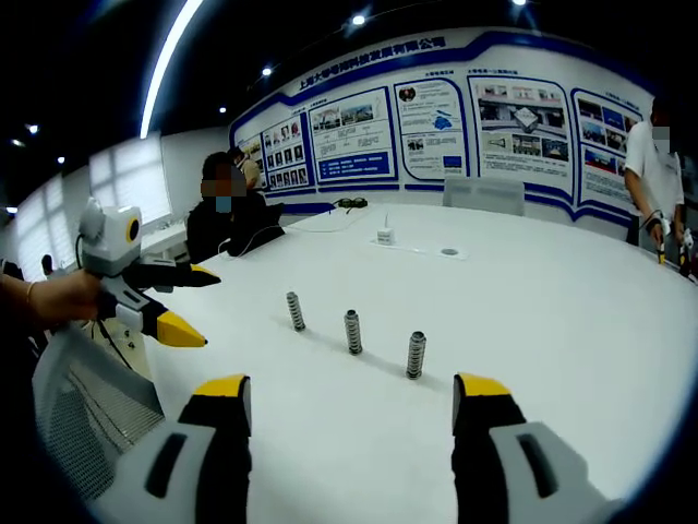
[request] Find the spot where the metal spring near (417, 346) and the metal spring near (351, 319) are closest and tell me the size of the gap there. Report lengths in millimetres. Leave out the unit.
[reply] 64
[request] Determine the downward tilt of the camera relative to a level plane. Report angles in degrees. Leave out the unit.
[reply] 23
